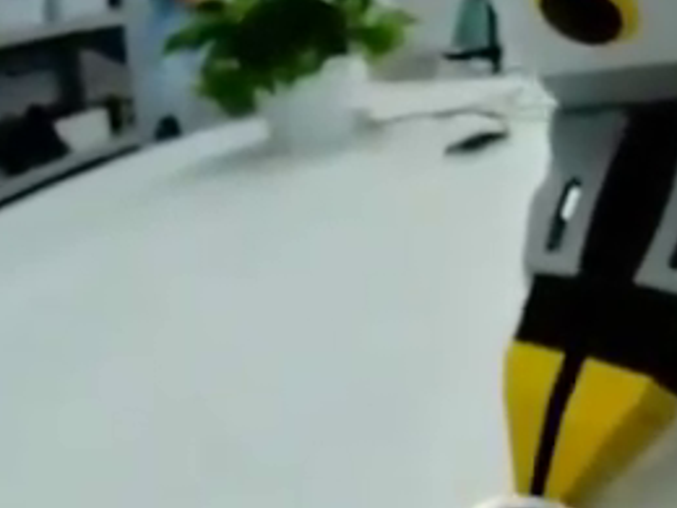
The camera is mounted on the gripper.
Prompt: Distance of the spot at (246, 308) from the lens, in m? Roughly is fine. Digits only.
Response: 0.32

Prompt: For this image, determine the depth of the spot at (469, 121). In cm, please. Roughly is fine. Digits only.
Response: 84

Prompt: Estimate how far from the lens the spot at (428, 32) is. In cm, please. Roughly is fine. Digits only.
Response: 493

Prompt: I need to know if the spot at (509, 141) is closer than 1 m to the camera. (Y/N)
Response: Y.

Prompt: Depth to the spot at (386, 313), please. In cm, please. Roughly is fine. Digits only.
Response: 28

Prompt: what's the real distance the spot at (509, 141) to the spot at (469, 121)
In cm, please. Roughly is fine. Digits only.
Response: 20

